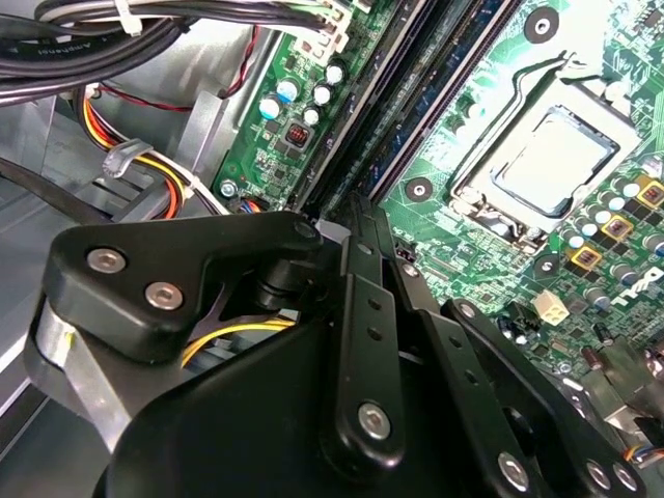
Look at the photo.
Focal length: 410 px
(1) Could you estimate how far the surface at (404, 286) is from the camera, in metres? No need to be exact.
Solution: Somewhere near 0.12 m.
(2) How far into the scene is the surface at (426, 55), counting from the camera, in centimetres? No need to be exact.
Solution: Approximately 15 cm.
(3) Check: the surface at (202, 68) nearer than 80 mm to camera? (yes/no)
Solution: No.
